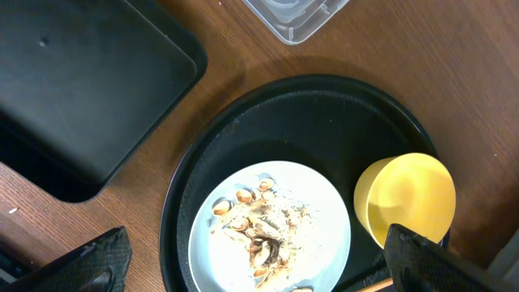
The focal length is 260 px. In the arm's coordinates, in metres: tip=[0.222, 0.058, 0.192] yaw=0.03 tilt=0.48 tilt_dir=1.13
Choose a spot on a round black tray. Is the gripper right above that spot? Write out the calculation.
Round black tray: pixel (318, 121)
Going straight down, the gripper lands at: (216, 171)
Gap right in the image ≈ 0.121 m
Gap up in the image ≈ 0.058 m
Image right, in the arm's axes = (cos(yaw), sin(yaw)) = (cos(0.03), sin(0.03)) = (1.000, 0.030)
Image up, in the arm's axes = (-sin(yaw), cos(yaw)) = (-0.030, 1.000)
Move = gap right * image right + gap up * image up = 0.121 * (1.000, 0.030) + 0.058 * (-0.030, 1.000) = (0.119, 0.062) m
Goal = tip + move = (0.222, 0.058) + (0.119, 0.062) = (0.341, 0.120) m
Distance to move = sqrt(0.119^2 + 0.062^2) = 0.134 m
Lined up (within 0.02 m)? 0.134 >= 0.02, so no
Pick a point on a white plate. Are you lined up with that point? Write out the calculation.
White plate: pixel (219, 271)
Going straight down, the gripper lands at: (216, 171)
Gap right in the image ≈ 0.004 m
Gap up in the image ≈ -0.114 m
Image right, in the arm's axes = (cos(yaw), sin(yaw)) = (cos(0.03), sin(0.03)) = (1.000, 0.030)
Image up, in the arm's axes = (-sin(yaw), cos(yaw)) = (-0.030, 1.000)
Move = gap right * image right + gap up * image up = 0.004 * (1.000, 0.030) + (-0.114) * (-0.030, 1.000) = (0.007, -0.114) m
Goal = tip + move = (0.222, 0.058) + (0.007, -0.114) = (0.229, -0.056) m
Distance to move = sqrt(0.007^2 + (-0.114)^2) = 0.114 m
Lined up (within 0.02 m)? 0.114 >= 0.02, so no
